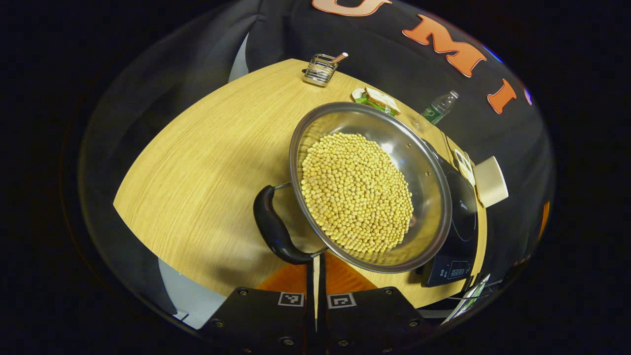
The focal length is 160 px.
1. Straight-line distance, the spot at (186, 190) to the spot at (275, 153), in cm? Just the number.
13.8
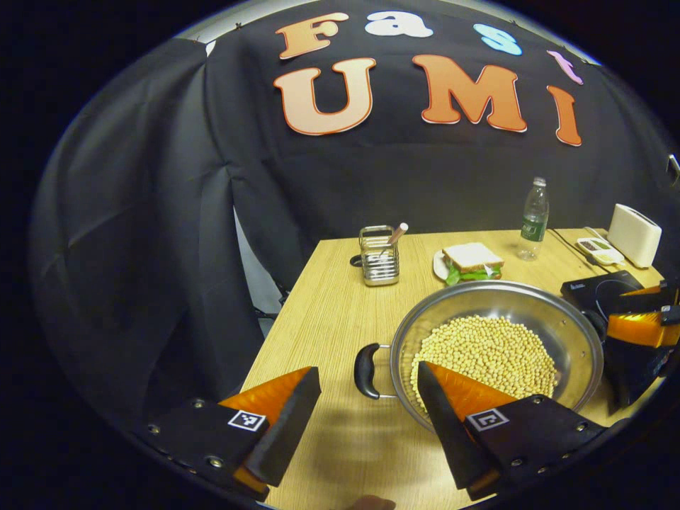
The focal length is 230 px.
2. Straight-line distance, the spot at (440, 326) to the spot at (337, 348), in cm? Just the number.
15.4
